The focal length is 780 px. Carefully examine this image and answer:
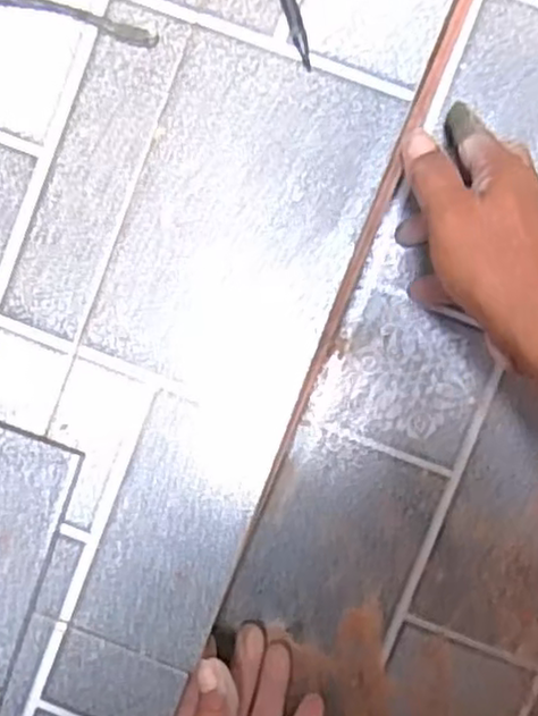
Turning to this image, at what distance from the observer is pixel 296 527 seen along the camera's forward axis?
0.52 meters

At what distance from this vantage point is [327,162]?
440mm

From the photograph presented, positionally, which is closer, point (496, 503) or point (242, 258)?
point (242, 258)

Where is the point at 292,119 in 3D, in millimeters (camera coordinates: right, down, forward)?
(13, -134, 443)

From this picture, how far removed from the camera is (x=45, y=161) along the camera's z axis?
18.08 inches

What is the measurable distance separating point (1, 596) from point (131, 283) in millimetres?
196

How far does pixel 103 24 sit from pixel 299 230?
162 millimetres

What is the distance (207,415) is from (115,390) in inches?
2.17

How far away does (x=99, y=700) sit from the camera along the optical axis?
1.514 ft

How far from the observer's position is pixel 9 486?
45.4 cm

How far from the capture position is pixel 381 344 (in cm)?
51.0

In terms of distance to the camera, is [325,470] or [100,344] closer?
[100,344]

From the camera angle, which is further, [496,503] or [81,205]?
[496,503]

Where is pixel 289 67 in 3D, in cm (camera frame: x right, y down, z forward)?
(1.2, -16.3, 44.2)

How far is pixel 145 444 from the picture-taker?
456mm

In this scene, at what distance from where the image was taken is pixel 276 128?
1.456 ft

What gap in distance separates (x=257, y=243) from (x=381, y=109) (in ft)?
0.34

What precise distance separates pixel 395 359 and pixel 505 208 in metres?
0.15

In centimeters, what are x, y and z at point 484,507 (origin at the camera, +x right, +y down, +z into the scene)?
(14.2, 9.9, 51.0)

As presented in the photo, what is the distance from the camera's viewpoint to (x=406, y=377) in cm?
50.9

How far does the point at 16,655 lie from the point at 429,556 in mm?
264
